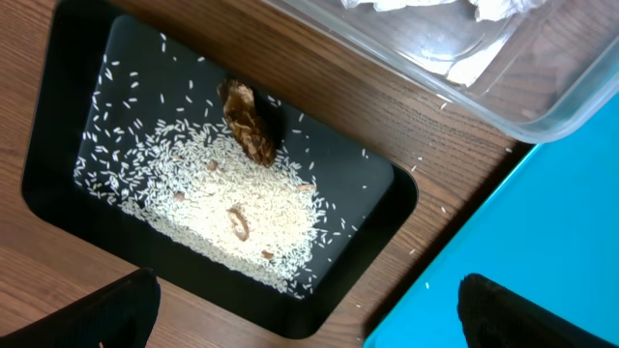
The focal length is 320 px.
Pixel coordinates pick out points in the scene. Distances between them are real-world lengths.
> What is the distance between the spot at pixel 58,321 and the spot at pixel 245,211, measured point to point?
22.1cm
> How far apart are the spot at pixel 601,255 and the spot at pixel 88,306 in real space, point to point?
35.5cm
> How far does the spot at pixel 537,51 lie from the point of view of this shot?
21.5cm
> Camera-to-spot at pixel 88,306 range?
6.7cm
